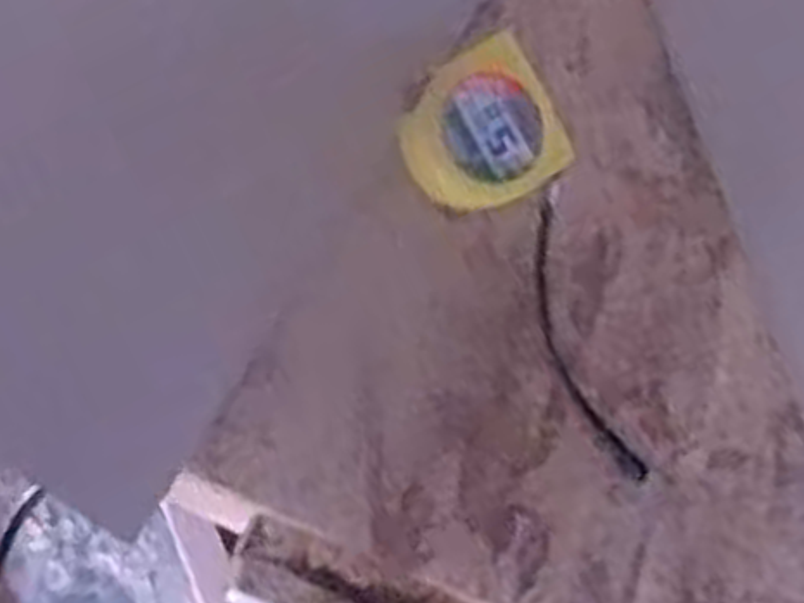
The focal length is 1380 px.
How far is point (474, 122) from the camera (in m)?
0.583
